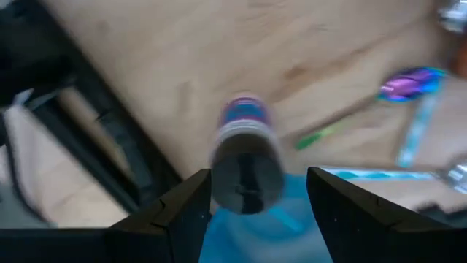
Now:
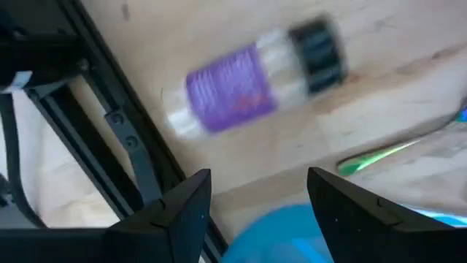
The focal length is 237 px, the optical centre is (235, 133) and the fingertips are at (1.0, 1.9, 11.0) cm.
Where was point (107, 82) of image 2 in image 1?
[93, 89]
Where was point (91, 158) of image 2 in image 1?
[86, 156]
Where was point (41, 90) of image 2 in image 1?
[35, 102]
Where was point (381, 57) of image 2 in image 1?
[318, 54]
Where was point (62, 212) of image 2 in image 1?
[61, 207]
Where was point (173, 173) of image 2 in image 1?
[157, 158]
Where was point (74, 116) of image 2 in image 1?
[66, 121]
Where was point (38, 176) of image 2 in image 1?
[37, 178]
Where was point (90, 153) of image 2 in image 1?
[84, 151]
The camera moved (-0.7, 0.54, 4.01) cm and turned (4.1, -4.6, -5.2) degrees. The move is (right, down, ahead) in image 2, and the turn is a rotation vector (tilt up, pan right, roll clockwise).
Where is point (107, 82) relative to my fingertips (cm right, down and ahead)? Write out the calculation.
Same point in image 1: (93, 89)
Lens distortion: small
With the camera's turn undone = (93, 89) rotated by (-4.1, 4.6, 5.2) degrees = (123, 97)
Shift in x = 123 - 107 = 16 px
Pixels from centre = 123 - 235 = -112 px
Depth = (focal length · move right - pixels from centre · move ahead) / shift = (237 · (-0.7) - (-112) · 4.01) / 16 = (-165.9 - (-449.12)) / 16 = 283.22 / 16 = 17.7 cm
Right of the camera = (x - centre x) · depth / focal length = (107 - 235) · 17.7 / 237 = -9.6 cm
Down from the camera = (y - centre y) · depth / focal length = (82 - 133) · 17.7 / 237 = -3.8 cm
Offset = (right, down, depth) - fingertips = (-9.6, -3.8, 17.7) - (1.0, 1.9, 11.0) = (-10.6, -5.7, 6.7) cm
Would the fingertips close on that exact spot? no
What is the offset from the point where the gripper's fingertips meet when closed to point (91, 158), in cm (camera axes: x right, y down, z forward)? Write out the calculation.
Same point in image 1: (86, 156)
Lens distortion: small
With the camera's turn undone = (86, 156) rotated by (-4.1, 4.6, 5.2) degrees = (108, 160)
Shift in x = 108 - 91 = 17 px
Pixels from centre = 108 - 235 = -127 px
Depth = (focal length · move right - pixels from centre · move ahead) / shift = (237 · (-0.7) - (-127) · 4.01) / 17 = (-165.9 - (-509.27)) / 17 = 343.37 / 17 = 20.2 cm
Right of the camera = (x - centre x) · depth / focal length = (91 - 235) · 20.2 / 237 = -12.3 cm
Down from the camera = (y - centre y) · depth / focal length = (158 - 133) · 20.2 / 237 = 2.1 cm
Offset = (right, down, depth) - fingertips = (-12.3, 2.1, 20.2) - (1.0, 1.9, 11.0) = (-13.3, 0.2, 9.2) cm
Would the fingertips close on that exact spot? no
